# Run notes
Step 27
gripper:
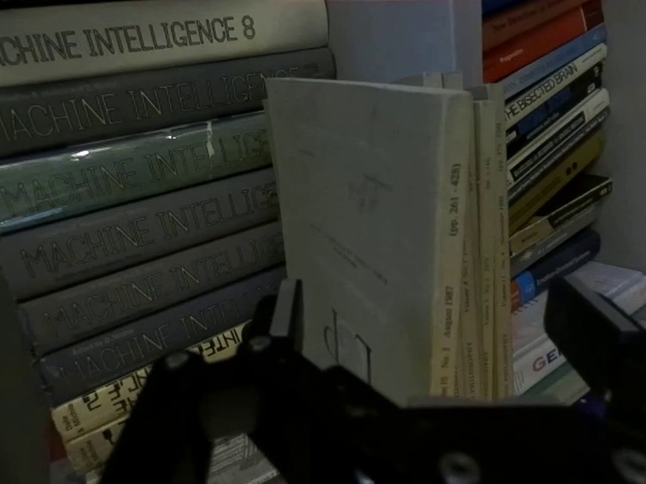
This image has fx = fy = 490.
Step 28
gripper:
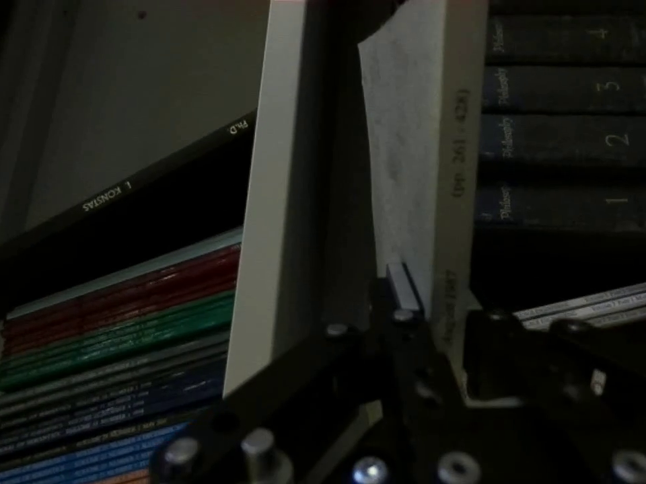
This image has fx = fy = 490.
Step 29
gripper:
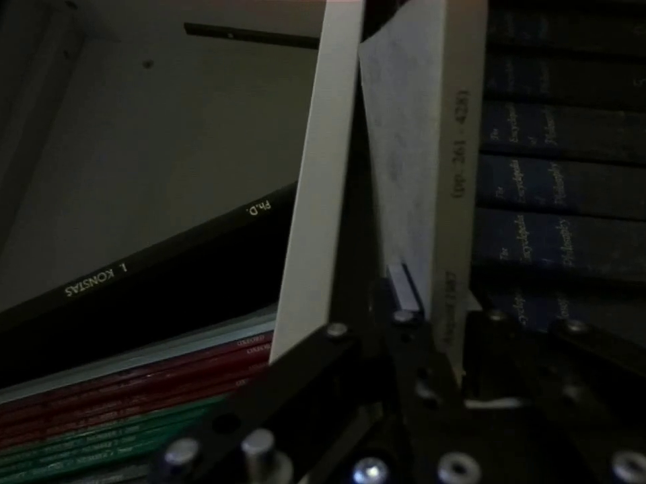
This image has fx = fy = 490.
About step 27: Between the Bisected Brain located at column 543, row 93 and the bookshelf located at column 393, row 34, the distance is 287 mm.
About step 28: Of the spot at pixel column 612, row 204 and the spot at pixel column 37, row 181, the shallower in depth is the spot at pixel column 612, row 204.
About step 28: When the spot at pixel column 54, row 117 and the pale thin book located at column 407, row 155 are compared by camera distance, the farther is the spot at pixel column 54, row 117.
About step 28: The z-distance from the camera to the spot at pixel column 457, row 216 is 126 mm.
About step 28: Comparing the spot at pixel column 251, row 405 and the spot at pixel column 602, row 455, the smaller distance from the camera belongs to the spot at pixel column 602, row 455.
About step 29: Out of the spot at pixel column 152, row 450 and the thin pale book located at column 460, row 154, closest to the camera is the thin pale book located at column 460, row 154.
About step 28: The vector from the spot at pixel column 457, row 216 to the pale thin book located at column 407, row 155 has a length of 30 mm.
